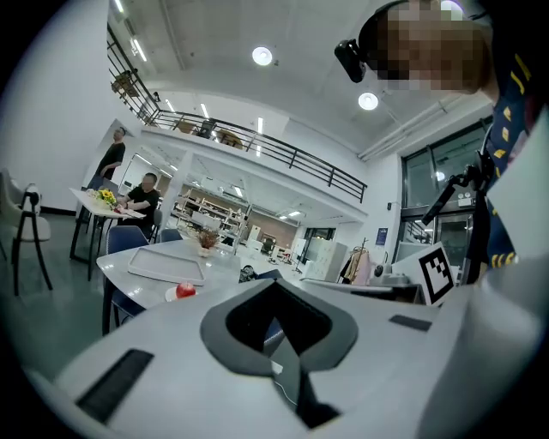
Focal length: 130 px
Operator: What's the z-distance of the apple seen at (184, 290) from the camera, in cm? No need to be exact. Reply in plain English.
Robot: Seen from the camera, the apple seen at (184, 290) lies at a depth of 40 cm.
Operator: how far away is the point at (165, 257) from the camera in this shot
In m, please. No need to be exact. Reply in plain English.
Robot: From the lens, the point at (165, 257) is about 0.64 m away.
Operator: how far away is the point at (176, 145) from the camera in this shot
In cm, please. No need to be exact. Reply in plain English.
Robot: Along the camera's viewing axis, the point at (176, 145) is 282 cm out.
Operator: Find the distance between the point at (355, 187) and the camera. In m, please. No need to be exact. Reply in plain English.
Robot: The distance between the lens and the point at (355, 187) is 3.74 m.
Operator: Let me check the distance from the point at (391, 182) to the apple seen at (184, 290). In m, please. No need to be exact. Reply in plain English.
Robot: The point at (391, 182) and the apple seen at (184, 290) sit about 4.53 m from each other.
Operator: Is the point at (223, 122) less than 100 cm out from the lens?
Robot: Nope
